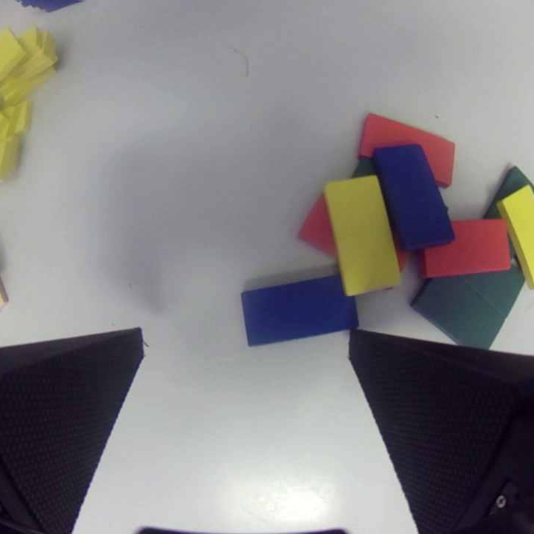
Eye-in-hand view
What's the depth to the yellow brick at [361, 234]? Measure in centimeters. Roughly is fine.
The camera is 12 centimeters from the yellow brick at [361, 234].
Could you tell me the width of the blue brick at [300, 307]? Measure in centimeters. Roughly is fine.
2 centimeters wide.
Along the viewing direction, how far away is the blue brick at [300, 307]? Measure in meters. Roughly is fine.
It's roughly 0.12 meters from the lens.
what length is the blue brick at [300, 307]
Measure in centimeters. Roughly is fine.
4 centimeters, roughly.
